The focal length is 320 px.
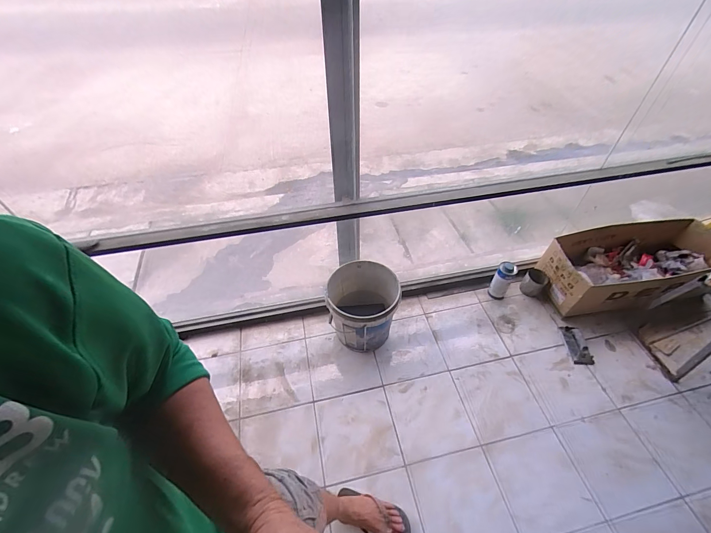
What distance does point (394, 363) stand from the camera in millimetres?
1470

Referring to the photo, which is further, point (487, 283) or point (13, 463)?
point (487, 283)

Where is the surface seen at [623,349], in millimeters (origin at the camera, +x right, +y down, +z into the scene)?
(1240, 382, 1503)

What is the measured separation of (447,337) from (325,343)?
1.944 ft

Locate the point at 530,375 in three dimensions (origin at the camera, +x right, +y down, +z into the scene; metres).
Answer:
(0.768, 0.479, 1.426)

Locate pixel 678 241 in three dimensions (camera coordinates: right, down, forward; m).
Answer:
(1.685, -0.128, 1.693)

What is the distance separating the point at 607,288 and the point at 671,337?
0.441 meters

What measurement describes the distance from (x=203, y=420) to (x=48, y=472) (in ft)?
0.523

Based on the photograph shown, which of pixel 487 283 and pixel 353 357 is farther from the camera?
pixel 487 283

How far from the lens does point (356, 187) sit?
4.064 ft

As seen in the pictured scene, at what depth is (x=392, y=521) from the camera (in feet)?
3.423

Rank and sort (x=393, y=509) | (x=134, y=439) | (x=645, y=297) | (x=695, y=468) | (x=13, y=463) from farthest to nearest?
(x=645, y=297), (x=695, y=468), (x=393, y=509), (x=134, y=439), (x=13, y=463)

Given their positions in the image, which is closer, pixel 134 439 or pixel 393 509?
pixel 134 439

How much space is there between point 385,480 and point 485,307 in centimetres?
92.7

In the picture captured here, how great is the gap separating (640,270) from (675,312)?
0.814 feet

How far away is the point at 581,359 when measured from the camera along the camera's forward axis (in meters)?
1.464

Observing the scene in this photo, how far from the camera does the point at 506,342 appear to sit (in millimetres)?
1533

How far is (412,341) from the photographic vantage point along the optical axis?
5.095 feet

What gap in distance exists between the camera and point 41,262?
0.573ft

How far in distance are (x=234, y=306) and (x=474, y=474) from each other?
4.178ft

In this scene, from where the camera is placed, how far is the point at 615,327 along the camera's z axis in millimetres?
1605

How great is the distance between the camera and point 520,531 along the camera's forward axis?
1.070 m

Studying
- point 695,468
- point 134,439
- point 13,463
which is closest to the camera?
point 13,463
